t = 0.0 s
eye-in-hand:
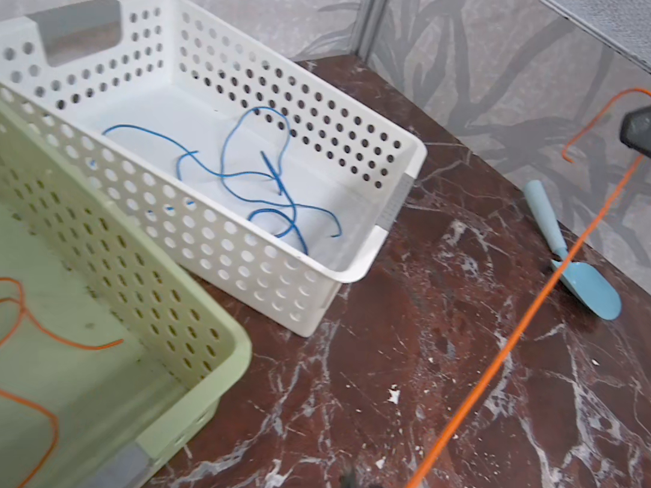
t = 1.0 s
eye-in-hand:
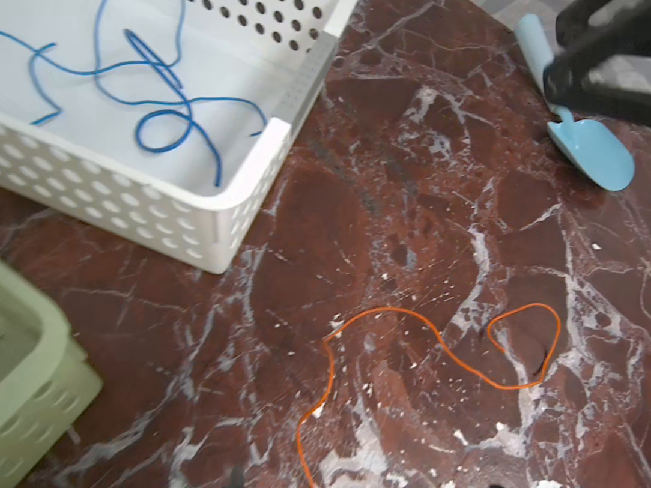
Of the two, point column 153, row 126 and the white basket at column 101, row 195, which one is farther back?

That would be point column 153, row 126.

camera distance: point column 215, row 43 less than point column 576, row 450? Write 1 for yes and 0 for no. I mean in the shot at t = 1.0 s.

0

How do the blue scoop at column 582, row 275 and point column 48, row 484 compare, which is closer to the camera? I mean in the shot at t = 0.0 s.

Point column 48, row 484 is closer.

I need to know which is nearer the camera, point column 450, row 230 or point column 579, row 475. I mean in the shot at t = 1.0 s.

Point column 579, row 475, it seems.

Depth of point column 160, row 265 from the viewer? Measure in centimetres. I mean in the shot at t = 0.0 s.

Estimated at 22.1 cm.

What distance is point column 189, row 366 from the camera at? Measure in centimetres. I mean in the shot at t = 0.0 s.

About 25.2 cm from the camera.

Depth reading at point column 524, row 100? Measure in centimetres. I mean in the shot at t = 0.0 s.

60.9 cm or so.

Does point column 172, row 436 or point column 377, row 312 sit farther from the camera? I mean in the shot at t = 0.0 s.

Point column 377, row 312 is further.

